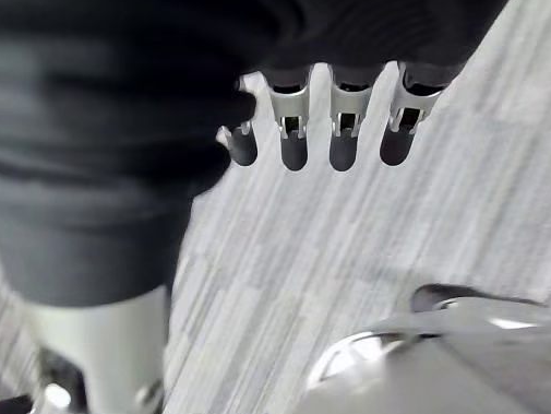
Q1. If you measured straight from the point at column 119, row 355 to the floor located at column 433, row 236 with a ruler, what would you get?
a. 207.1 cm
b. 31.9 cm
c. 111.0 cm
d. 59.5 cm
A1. d

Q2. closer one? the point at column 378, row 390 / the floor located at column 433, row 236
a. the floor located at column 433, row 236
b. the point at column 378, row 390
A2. b

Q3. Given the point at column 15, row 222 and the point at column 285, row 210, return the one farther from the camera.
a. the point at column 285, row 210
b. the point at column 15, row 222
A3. a

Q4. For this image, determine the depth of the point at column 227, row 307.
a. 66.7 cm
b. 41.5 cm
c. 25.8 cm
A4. a

